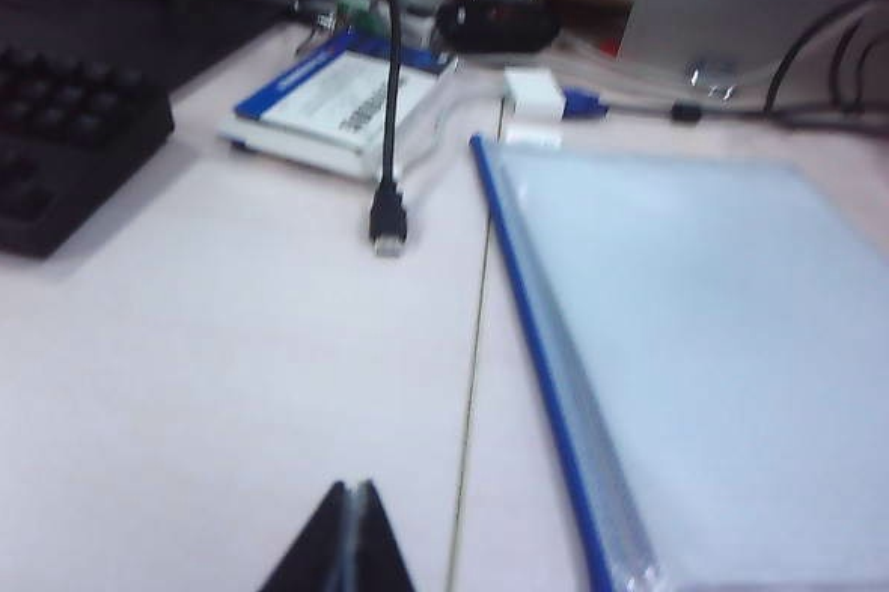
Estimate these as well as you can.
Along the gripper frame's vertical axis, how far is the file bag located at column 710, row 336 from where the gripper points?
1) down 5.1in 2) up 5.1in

1

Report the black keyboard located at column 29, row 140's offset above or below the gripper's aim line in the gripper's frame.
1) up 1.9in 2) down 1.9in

2

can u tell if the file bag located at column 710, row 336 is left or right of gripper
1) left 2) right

2

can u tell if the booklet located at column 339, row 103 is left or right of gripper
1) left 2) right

1

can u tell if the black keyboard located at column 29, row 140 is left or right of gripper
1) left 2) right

1

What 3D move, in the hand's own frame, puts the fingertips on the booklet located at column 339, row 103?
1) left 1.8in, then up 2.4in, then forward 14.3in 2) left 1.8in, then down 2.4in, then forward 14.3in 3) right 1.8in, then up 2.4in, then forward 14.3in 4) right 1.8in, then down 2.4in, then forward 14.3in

2

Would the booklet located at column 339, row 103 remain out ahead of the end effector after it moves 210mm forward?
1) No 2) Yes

2

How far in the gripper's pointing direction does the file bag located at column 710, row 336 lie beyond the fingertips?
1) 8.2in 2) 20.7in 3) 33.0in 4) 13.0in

1

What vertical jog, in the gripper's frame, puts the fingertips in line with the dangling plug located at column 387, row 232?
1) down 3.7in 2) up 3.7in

1

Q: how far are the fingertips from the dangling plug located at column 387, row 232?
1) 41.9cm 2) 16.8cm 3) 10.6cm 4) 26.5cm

4

